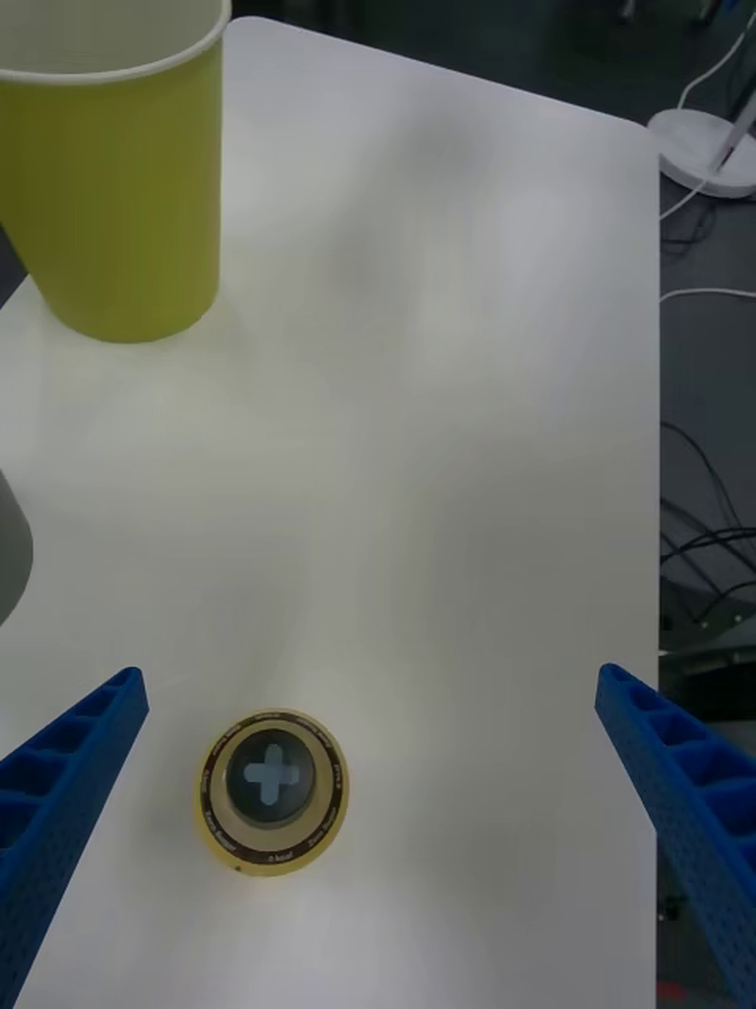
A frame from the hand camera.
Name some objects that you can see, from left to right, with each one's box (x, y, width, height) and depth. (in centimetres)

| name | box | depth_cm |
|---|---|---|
| yellow-green paper cup | [0, 0, 230, 342] | 35.7 |
| gray round object | [225, 728, 90, 98] | 20.1 |
| white lamp base | [647, 109, 109, 90] | 216.8 |
| black cable | [660, 497, 96, 77] | 150.7 |
| black cable | [660, 527, 96, 39] | 145.2 |
| black cable | [662, 421, 83, 110] | 151.3 |
| black cable | [662, 199, 56, 61] | 200.6 |

